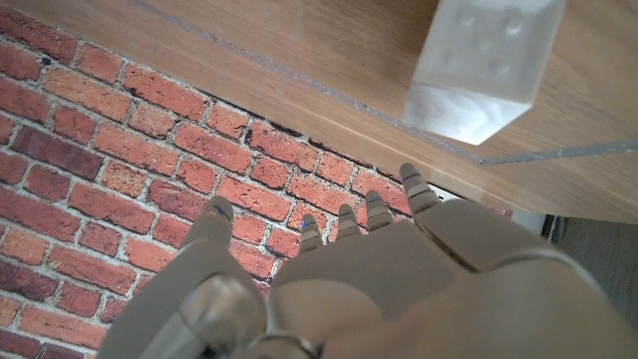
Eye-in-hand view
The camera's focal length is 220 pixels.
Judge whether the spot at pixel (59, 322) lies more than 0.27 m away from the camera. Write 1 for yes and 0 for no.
1
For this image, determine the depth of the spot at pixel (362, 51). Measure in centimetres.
19.2 cm
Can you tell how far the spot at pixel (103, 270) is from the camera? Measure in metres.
0.509 m
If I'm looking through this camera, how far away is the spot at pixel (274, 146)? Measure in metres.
0.546 m
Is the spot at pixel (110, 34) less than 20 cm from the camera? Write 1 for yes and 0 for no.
0
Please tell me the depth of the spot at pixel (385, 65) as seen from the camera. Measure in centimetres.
19.8 cm
